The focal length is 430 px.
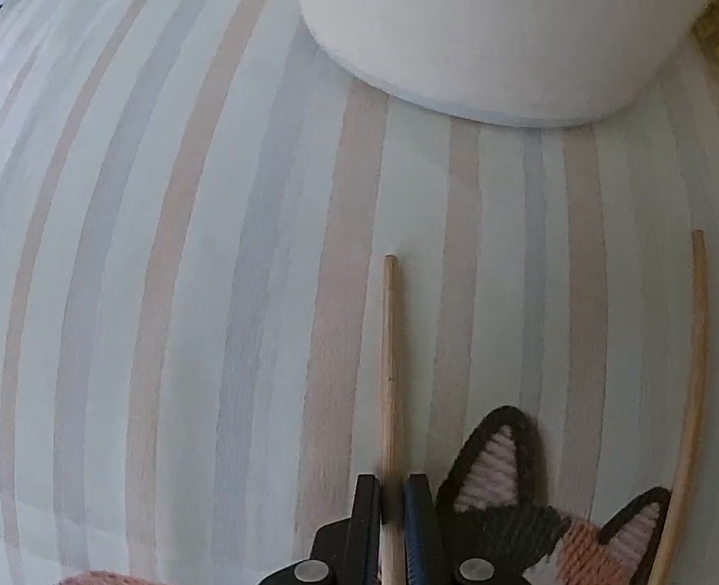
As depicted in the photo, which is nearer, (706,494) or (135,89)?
(706,494)

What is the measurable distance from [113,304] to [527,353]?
156 mm

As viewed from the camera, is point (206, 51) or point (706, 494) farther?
point (206, 51)

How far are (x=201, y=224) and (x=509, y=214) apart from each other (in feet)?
0.373

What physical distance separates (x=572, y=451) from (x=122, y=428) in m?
0.167

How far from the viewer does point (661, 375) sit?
0.137m

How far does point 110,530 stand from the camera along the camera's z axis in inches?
4.98

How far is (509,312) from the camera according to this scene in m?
0.144

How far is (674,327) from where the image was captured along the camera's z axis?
14.1 centimetres

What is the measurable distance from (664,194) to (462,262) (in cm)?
10.9

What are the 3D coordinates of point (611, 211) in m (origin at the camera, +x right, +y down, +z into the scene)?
(0.103, -0.038, 0.154)

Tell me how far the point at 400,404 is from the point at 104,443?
0.114 meters

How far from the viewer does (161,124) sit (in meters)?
0.165

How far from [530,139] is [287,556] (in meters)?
0.186

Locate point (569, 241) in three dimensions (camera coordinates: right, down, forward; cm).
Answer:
(7.9, -2.2, 14.9)

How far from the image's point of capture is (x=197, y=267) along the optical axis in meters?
0.146

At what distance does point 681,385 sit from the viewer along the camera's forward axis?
135mm

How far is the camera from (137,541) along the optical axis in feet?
0.408

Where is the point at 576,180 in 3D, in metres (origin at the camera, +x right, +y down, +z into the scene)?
(0.087, -0.051, 0.157)

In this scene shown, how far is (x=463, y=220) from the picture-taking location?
153 millimetres
